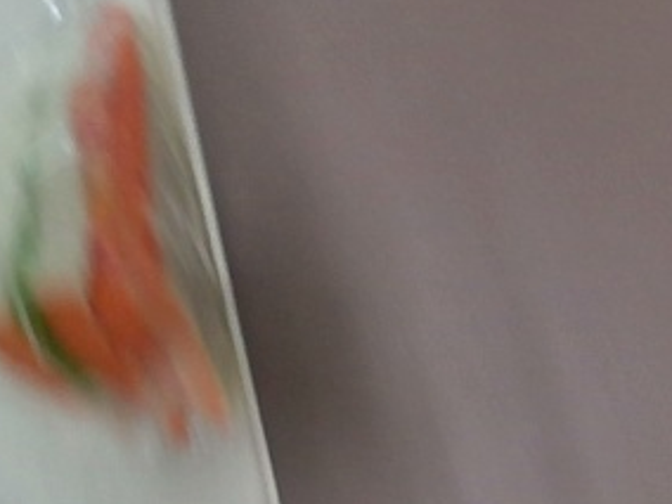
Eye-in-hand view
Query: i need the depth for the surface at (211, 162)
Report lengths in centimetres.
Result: approximately 34.1 centimetres
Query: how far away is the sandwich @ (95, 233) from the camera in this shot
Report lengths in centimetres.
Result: approximately 29.5 centimetres
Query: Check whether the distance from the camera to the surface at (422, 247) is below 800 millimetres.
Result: yes
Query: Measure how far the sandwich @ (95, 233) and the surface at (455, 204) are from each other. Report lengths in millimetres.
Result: approximately 128 millimetres
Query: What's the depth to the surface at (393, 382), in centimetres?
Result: approximately 33.4 centimetres
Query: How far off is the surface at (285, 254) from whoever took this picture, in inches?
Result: approximately 13.3 inches
